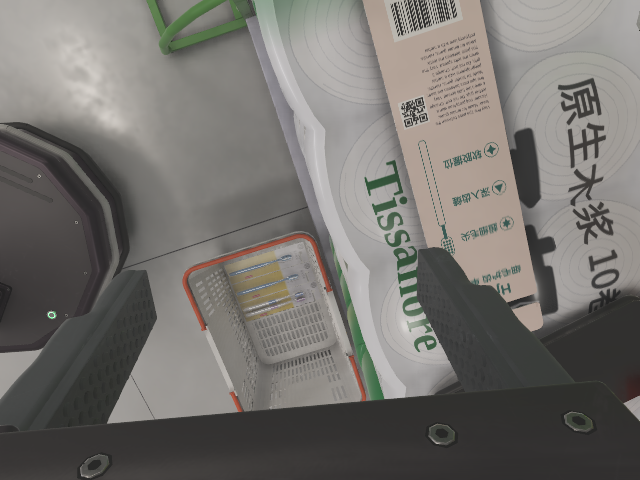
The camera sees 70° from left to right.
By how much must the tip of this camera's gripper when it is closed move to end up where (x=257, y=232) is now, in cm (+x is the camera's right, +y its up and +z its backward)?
(-16.3, 3.6, -112.0)

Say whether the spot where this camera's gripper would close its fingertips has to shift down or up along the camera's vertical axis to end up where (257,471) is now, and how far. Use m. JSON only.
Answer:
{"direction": "down", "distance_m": 0.017}

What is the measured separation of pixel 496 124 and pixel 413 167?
49 millimetres

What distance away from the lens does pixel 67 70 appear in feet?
3.701

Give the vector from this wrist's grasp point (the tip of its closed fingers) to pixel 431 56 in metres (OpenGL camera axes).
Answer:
(0.069, 0.109, -0.071)

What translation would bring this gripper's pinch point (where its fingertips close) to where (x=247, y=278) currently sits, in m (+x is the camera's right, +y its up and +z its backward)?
(-0.196, -0.095, -1.154)

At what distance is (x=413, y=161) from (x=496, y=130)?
1.85 inches

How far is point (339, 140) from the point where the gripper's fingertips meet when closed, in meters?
0.122

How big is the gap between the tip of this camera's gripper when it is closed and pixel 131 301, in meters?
0.051

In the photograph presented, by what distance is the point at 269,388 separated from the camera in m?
1.327

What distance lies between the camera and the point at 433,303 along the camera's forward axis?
5.64 inches

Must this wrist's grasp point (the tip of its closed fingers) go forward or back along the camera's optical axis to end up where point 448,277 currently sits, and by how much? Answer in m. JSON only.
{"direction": "back", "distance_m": 0.023}

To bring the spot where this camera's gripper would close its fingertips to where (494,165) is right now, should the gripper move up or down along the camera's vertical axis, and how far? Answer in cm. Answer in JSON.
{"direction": "up", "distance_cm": 5.6}

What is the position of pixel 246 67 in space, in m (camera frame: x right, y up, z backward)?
(-0.185, 0.433, -1.152)

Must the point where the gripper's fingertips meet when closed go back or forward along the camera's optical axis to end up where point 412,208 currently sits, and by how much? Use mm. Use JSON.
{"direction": "forward", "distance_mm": 108}

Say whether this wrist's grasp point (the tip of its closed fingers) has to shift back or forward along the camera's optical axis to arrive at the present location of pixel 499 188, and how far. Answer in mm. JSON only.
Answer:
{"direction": "forward", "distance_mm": 92}

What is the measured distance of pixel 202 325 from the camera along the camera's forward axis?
108.9 centimetres

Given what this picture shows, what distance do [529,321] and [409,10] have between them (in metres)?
0.190

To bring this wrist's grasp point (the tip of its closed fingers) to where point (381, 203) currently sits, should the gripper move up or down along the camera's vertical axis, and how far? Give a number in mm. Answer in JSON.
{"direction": "up", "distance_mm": 37}

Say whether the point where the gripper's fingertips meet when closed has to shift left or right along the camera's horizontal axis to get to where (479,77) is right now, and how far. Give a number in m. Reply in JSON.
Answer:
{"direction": "right", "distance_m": 0.095}
